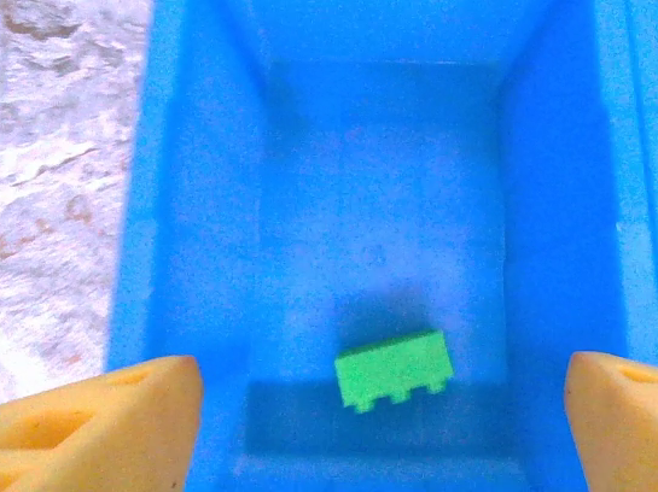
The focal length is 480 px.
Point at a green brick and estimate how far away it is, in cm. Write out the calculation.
Position in the image: (392, 369)
Opposite edges: (338, 386), (449, 357)
Size in pixels = √((449 − 338)² + (386 − 357)²) = 115 px
Real size ≈ 4.8 cm
Depth = focal length × real size ÷ size in pixels = 480 × 4.8 ÷ 115 = 20.0 cm
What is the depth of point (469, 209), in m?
0.246
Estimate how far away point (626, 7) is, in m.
0.151
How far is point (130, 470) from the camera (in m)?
0.069
